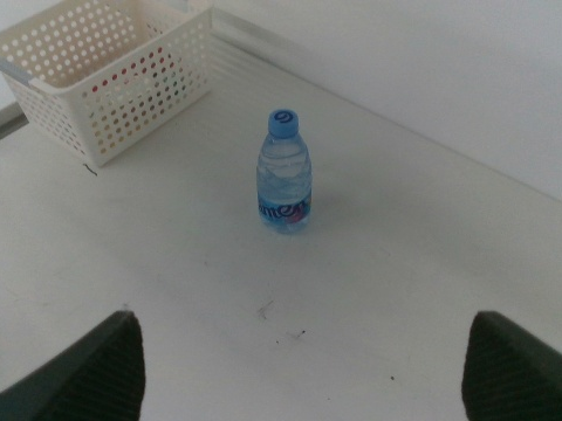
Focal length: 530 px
(1) Which has the larger depth value, the point at (x=299, y=89) or the point at (x=559, y=122)? Tell me briefly.
Solution: The point at (x=299, y=89) is more distant.
(2) Give an estimate of the distance between the point at (x=559, y=122) and the point at (x=485, y=163). [inches] Tell me briefly.
Solution: Close to 5.1 inches.
(3) Along the viewing direction, how far away is the point at (x=118, y=246) (inches)? Tell me briefly.
Solution: The camera is 25.8 inches from the point at (x=118, y=246).
